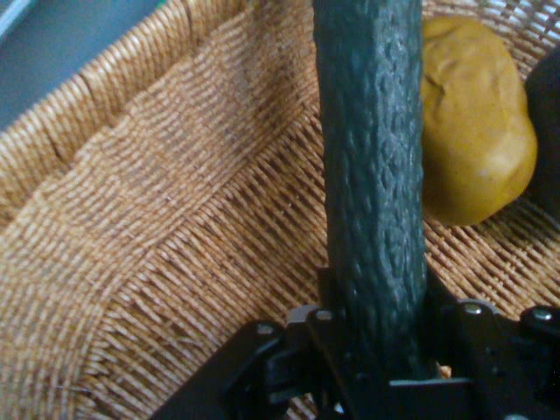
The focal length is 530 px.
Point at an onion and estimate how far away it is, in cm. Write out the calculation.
Position in the image: (546, 131)
Edge pixels: (542, 59), (542, 206)
Span in the image = 206 - 59 = 147 px
Physical span: about 6.1 cm
Distance = focal length * physical span / span in the image = 530 * 6.1 / 147 = 22.0 cm
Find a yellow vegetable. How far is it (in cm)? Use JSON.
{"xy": [472, 122], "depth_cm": 20.1}
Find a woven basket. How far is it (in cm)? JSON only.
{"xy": [175, 220], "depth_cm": 23.1}
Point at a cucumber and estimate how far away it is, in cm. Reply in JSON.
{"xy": [372, 174], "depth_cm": 15.0}
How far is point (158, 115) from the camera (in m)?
0.208
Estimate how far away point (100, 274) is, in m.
0.217
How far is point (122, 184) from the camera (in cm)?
21.0
